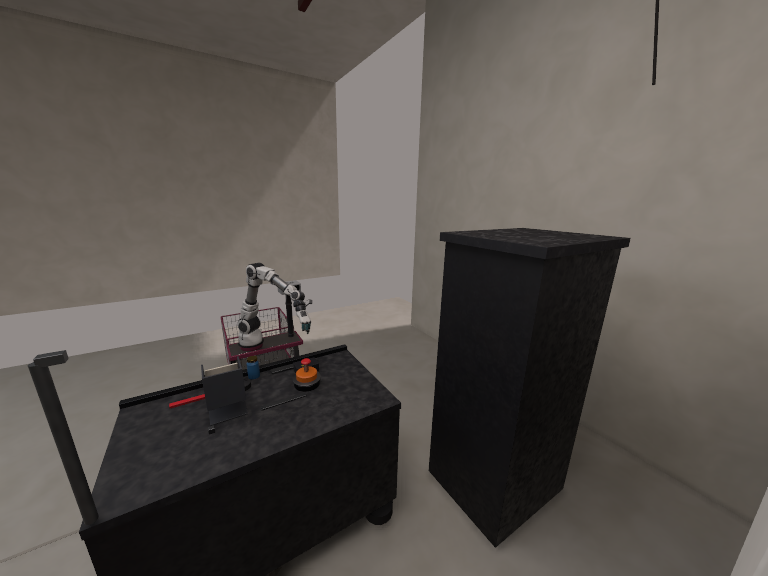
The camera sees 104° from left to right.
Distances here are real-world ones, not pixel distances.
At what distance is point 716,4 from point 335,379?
313.5 cm

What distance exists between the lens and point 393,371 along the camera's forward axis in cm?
349.6

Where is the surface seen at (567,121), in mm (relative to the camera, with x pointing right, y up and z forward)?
(1519, 1379, 2473)

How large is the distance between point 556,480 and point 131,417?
2.539 meters

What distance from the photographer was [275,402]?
63.69 inches

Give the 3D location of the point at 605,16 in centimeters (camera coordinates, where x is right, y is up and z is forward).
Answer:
(160.8, 197.1, 216.8)

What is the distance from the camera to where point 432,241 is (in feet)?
13.449

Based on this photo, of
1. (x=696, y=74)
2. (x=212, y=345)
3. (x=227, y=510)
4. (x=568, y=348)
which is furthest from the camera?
(x=212, y=345)

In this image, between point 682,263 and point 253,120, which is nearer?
point 682,263

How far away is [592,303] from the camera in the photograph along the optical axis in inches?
62.89

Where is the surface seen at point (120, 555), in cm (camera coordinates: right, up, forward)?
(-95.7, -97.2, 108.5)

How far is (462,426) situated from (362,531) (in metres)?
0.872

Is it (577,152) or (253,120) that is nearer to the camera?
(577,152)

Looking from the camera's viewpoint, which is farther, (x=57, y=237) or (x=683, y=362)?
(x=57, y=237)

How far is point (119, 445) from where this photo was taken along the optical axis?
1.334m

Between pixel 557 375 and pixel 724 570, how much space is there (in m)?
1.443

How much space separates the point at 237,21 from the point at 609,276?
5.863 meters

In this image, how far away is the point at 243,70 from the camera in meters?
5.753

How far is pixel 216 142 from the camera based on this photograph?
5.811 meters

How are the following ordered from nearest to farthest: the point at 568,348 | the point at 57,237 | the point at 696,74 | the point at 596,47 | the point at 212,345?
the point at 568,348
the point at 696,74
the point at 596,47
the point at 212,345
the point at 57,237

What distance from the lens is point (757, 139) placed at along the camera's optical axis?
1668 millimetres

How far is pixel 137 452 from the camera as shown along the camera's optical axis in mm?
1299

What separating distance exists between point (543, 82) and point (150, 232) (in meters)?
6.568
